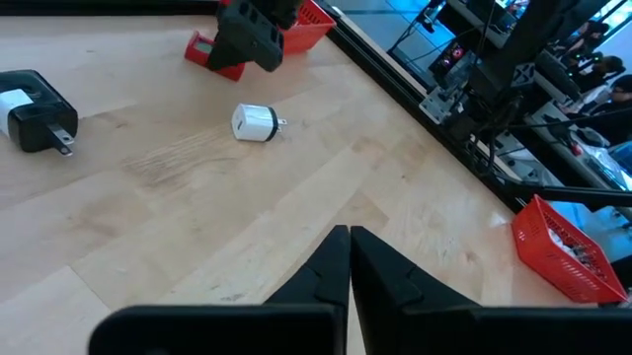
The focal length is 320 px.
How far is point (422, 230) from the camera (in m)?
0.381
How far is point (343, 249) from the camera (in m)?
0.085
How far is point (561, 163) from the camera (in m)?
0.808
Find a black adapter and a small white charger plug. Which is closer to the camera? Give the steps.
Black adapter: at (39, 120), depth ≈ 18.6 cm
Small white charger plug: at (258, 122), depth ≈ 29.6 cm
Depths: 18.6 < 29.6
Closer to the camera: black adapter
